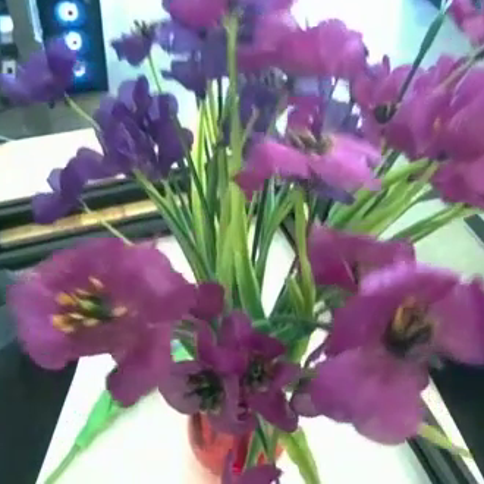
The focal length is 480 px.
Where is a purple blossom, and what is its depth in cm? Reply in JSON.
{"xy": [38, 82], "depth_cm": 16.9}
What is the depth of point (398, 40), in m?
2.63
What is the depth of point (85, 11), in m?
1.74
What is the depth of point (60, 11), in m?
1.69
